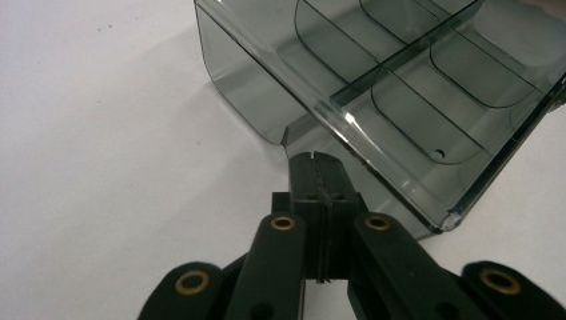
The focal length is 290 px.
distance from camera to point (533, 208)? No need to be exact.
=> 14cm
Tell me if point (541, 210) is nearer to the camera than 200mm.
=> yes
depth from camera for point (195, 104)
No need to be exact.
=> 14cm
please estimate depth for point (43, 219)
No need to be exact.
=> 11cm
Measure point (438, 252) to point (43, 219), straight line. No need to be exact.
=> 15cm
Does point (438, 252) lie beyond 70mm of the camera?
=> yes
